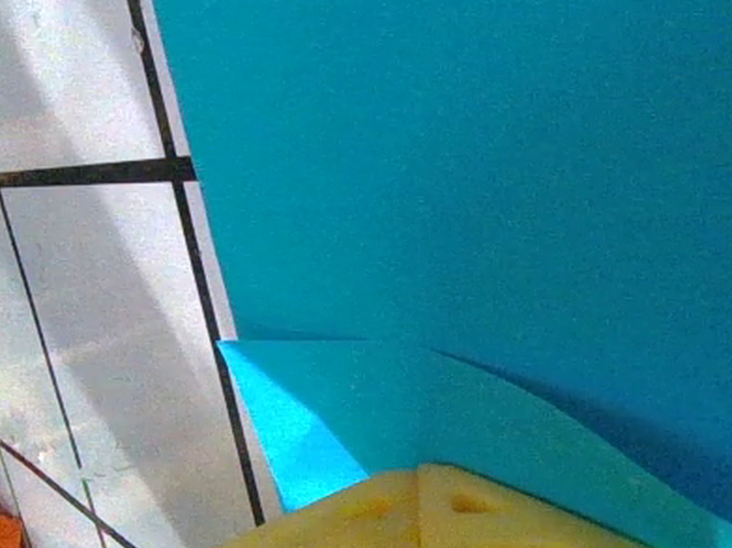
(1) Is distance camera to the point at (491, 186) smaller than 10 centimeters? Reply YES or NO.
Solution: YES
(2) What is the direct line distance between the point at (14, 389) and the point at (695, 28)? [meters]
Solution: About 0.247 meters
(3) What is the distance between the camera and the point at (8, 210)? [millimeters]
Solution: About 195 millimeters
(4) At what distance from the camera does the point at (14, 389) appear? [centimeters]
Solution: About 24.8 centimeters
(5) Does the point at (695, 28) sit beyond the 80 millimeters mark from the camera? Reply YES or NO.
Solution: NO
